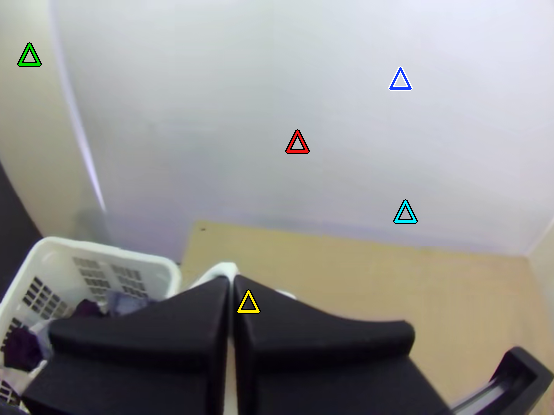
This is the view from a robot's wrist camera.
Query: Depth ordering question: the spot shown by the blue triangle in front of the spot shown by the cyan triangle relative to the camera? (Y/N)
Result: Y
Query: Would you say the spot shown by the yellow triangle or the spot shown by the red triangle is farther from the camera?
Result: the spot shown by the red triangle
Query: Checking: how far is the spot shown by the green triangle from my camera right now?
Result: approximately 39.0 cm
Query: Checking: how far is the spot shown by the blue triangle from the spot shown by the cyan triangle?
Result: approximately 37.5 cm
